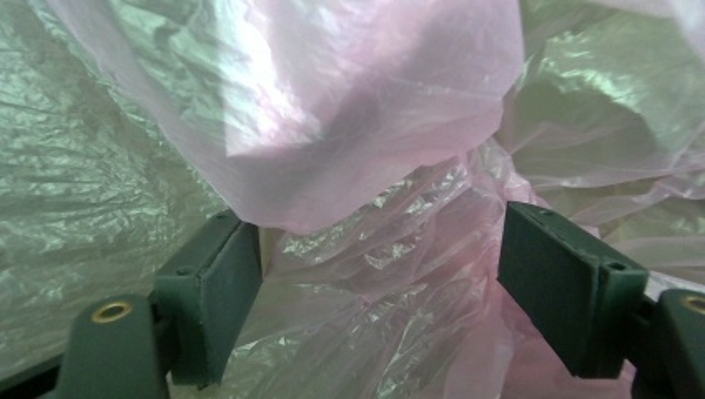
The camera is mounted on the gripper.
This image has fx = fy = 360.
Input: Distance of point <631, 280> from the lens (cm)?
Output: 6.4 cm.
Input: Distance of point <607, 321> from the lens (cm)?
Output: 6.5 cm.
Input: Distance of point <647, 330> from the lens (cm)?
Output: 6.1 cm.
